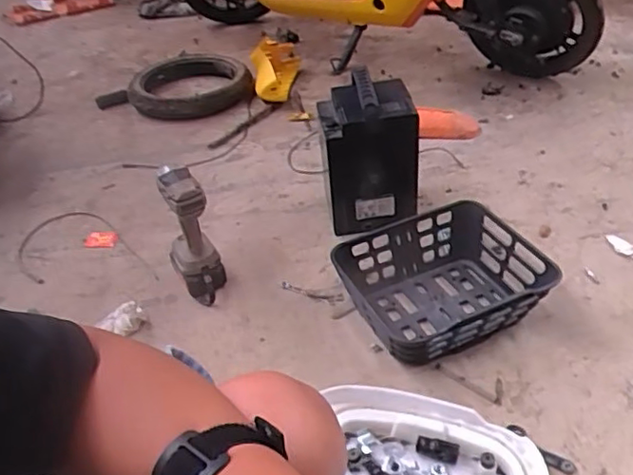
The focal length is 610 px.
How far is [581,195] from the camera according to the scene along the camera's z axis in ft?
4.55

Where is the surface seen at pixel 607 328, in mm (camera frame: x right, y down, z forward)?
(514, 160, 1073)

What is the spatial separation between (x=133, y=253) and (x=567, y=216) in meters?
0.94

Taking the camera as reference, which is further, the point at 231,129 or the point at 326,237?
the point at 231,129

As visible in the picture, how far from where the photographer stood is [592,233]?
1280mm

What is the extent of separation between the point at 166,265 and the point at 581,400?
2.641 feet

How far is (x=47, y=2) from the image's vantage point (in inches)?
98.10

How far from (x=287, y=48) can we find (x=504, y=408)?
132.7 cm

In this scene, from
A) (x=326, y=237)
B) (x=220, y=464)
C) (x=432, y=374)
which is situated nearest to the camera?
(x=220, y=464)

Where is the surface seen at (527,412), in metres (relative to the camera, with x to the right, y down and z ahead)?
(0.329, 0.273, 0.945)

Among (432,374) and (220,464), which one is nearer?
(220,464)

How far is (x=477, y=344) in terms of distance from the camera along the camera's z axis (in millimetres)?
1048

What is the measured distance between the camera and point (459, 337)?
3.232ft

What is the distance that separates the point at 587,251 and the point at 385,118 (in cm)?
50.4

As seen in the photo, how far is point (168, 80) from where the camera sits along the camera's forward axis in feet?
6.04

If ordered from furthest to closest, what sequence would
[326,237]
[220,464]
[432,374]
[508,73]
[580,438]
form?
[508,73] → [326,237] → [432,374] → [580,438] → [220,464]

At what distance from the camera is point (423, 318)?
1.10m

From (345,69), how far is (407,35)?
35.4cm

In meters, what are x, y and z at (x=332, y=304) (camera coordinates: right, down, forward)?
(0.030, 0.127, 1.152)

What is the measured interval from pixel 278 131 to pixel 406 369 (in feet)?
2.71

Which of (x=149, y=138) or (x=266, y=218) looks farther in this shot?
(x=149, y=138)

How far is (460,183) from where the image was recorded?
145.0 centimetres

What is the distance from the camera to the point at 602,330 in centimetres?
107.0
